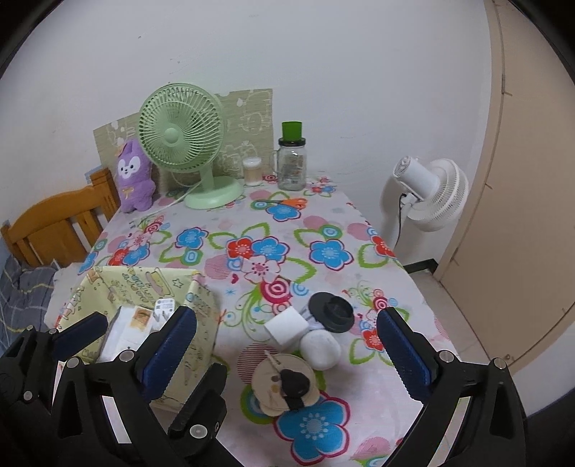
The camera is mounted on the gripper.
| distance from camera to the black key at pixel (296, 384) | 21 cm |
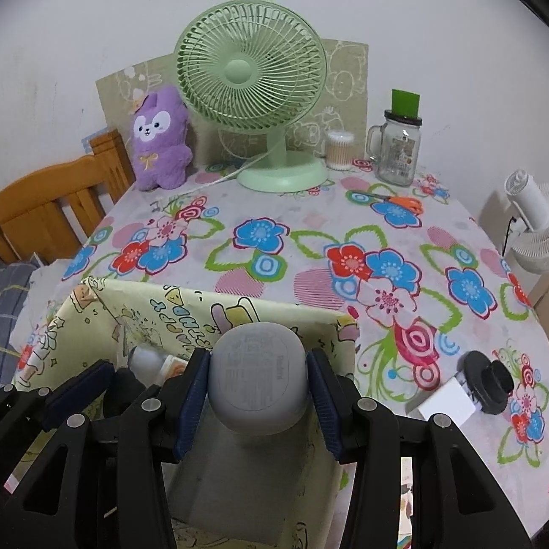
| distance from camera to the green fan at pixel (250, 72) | 24 cm |
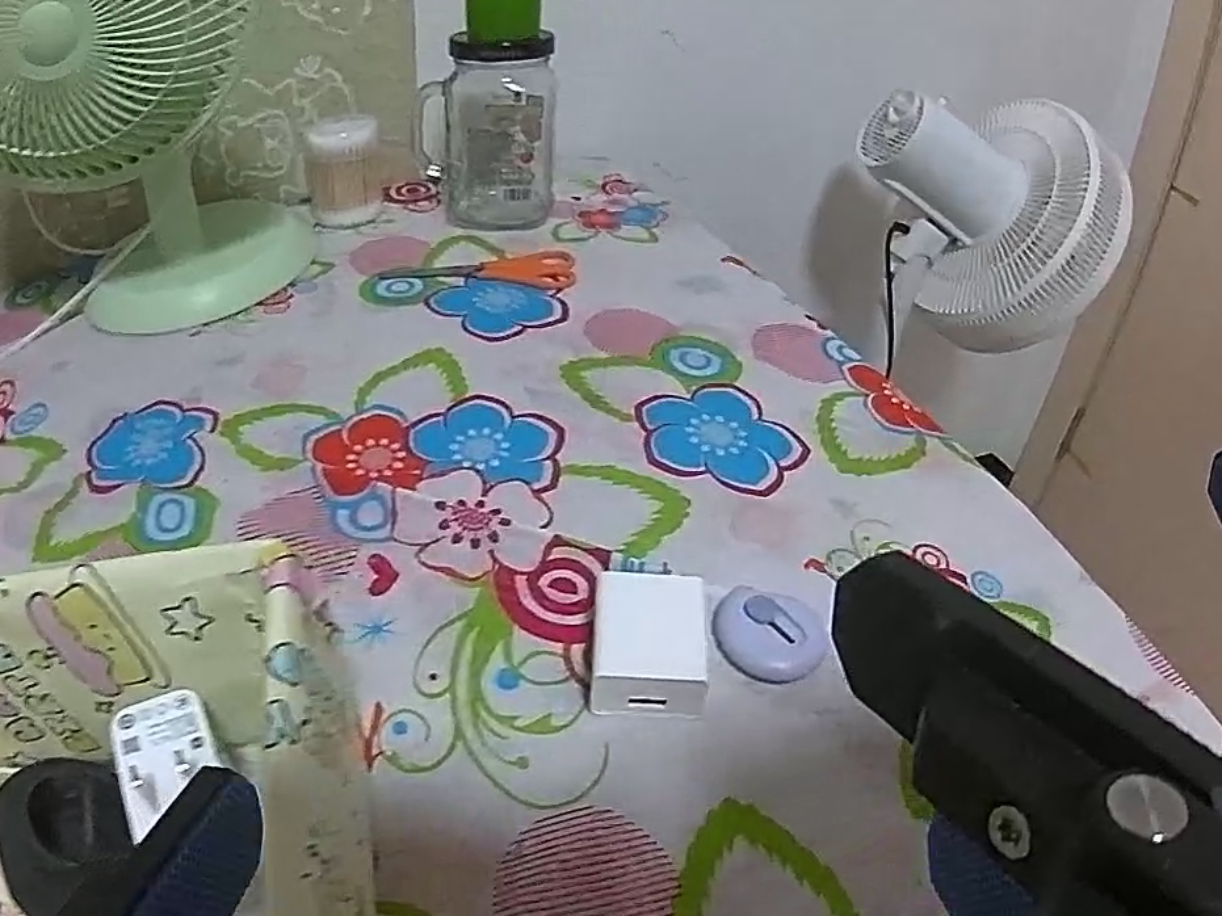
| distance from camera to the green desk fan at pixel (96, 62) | 29 cm |
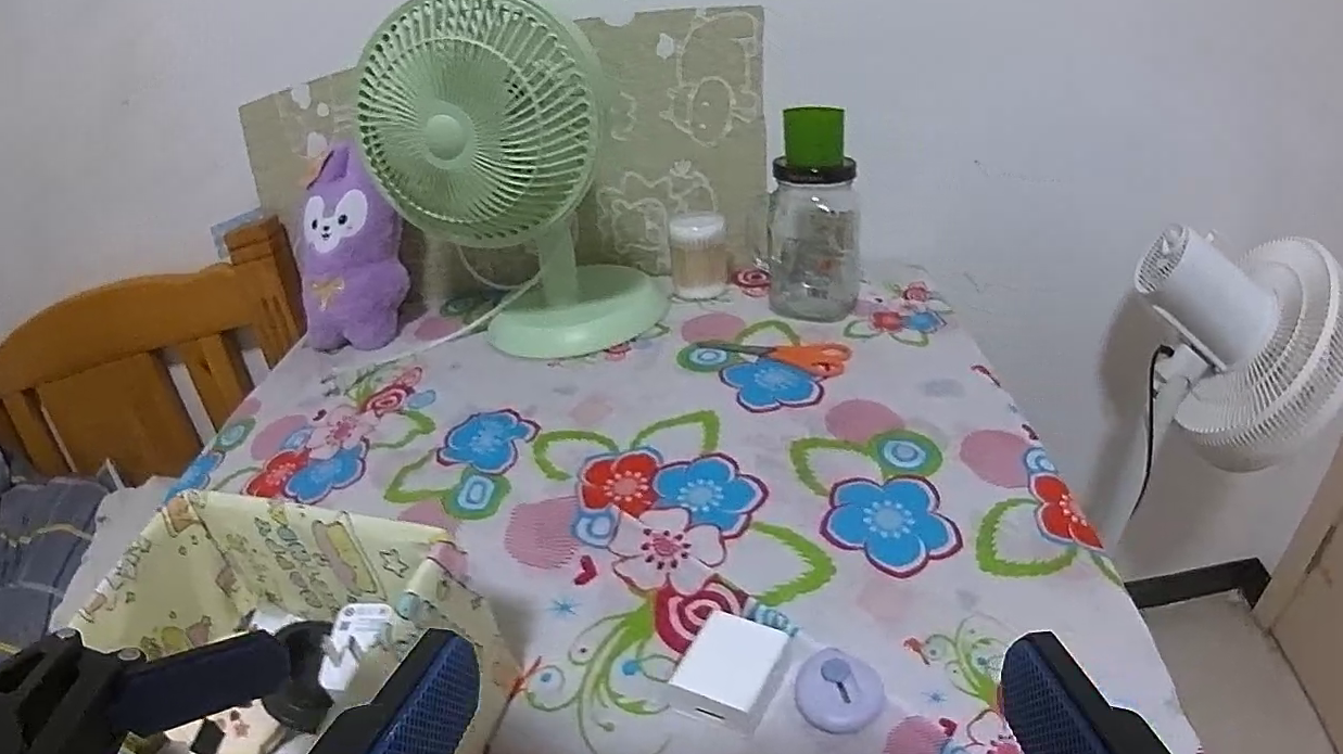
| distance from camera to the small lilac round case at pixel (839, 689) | 28 cm |
